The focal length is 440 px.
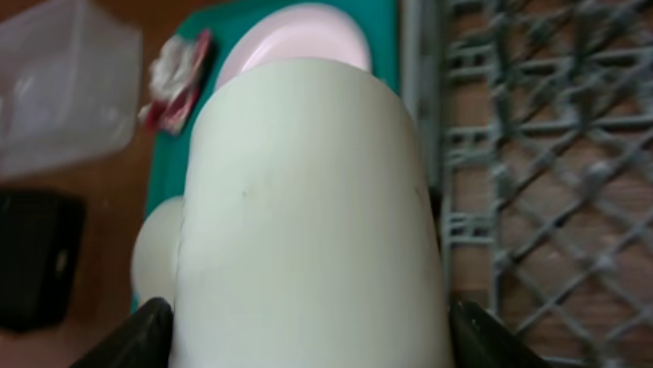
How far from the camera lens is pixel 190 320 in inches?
3.20

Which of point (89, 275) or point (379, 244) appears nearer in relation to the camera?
point (379, 244)

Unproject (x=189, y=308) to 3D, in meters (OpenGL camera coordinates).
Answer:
(-0.026, -0.023, -0.083)

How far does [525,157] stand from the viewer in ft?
1.148

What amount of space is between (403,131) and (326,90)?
22 millimetres

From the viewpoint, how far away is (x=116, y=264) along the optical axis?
538mm

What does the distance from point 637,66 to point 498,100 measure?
0.095 meters

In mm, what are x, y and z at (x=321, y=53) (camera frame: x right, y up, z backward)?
(-6, 140, -462)

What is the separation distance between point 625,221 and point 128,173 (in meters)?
0.533

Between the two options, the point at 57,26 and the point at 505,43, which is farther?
the point at 57,26

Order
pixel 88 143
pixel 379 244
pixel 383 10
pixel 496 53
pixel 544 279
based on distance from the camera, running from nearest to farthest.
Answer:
1. pixel 379 244
2. pixel 544 279
3. pixel 496 53
4. pixel 383 10
5. pixel 88 143

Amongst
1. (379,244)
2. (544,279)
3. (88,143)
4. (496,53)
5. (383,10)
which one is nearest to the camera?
(379,244)

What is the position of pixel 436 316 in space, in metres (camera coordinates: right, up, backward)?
(0.021, -0.025, -0.084)

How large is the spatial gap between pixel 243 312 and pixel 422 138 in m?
0.253

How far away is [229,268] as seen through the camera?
0.263 ft

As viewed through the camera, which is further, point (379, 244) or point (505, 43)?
point (505, 43)

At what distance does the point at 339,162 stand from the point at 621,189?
0.307m

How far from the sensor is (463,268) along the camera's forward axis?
13.89 inches

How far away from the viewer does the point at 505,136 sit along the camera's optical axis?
0.355 m

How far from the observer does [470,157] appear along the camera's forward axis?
360 mm

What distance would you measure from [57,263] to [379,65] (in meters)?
0.470

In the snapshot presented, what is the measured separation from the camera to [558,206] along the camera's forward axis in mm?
333

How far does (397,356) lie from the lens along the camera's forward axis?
7.4 centimetres
